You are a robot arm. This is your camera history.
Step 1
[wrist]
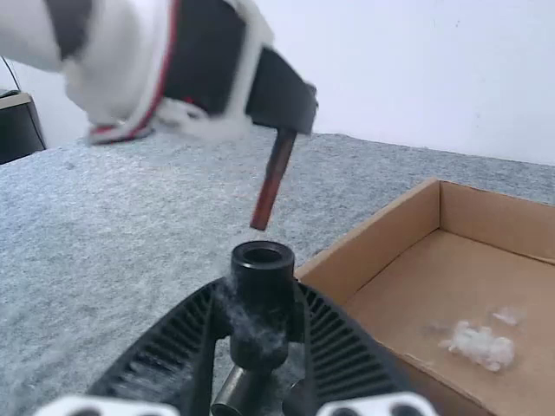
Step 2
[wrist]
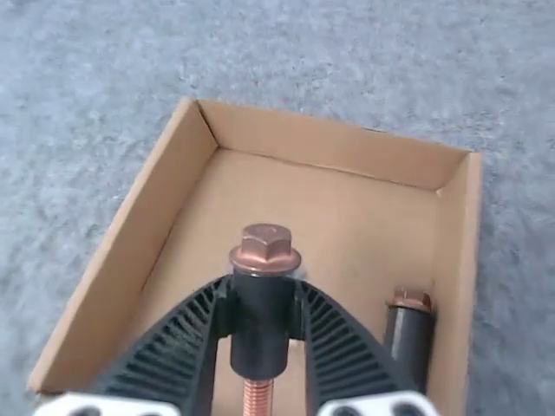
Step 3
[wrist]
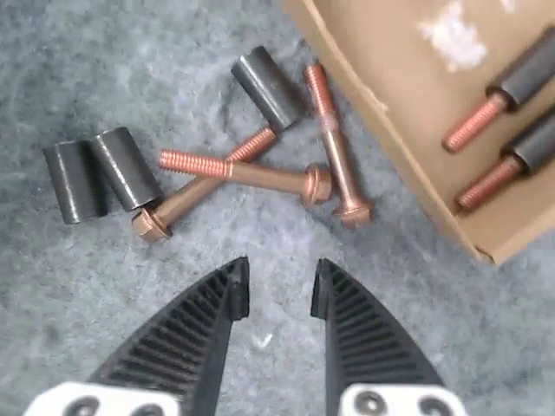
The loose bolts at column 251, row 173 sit 17.3 centimeters from the camera.
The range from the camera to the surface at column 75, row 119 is 17.4 centimeters.
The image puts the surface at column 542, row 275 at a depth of 20.1 centimeters.
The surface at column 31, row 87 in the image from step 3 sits 17.0 centimeters from the camera.
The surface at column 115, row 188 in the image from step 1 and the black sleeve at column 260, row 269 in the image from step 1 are 34.1 centimeters apart.
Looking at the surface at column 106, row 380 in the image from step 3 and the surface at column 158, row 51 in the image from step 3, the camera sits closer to the surface at column 106, row 380 in the image from step 3.
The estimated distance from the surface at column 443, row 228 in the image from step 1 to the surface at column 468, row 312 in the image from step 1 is 7.8 centimeters.
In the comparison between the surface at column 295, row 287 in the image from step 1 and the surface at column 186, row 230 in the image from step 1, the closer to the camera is the surface at column 295, row 287 in the image from step 1.
